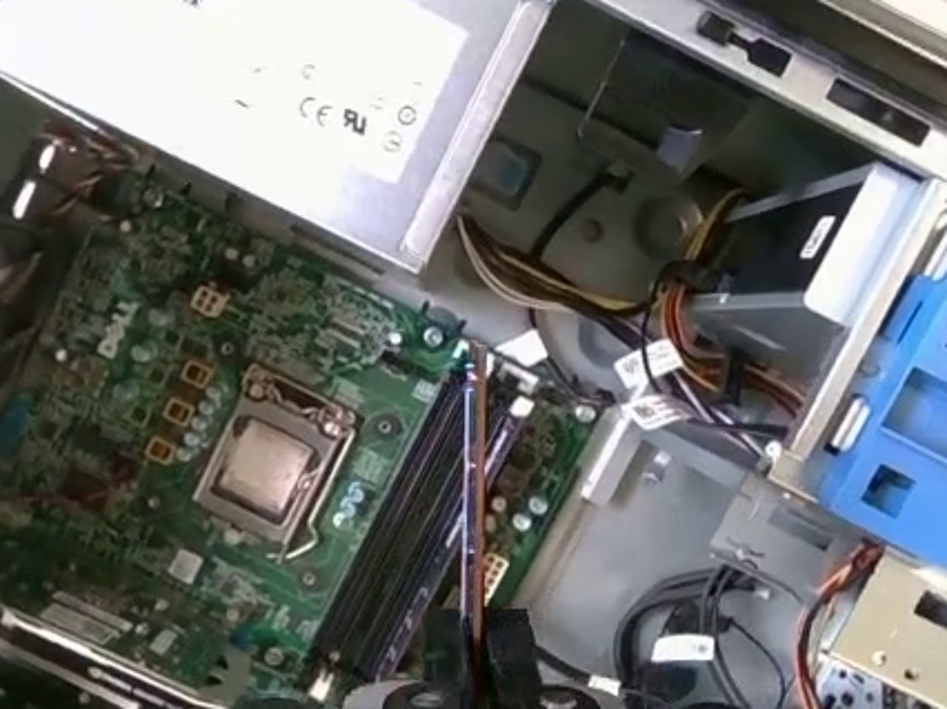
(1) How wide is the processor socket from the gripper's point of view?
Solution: Roughly 0.048m
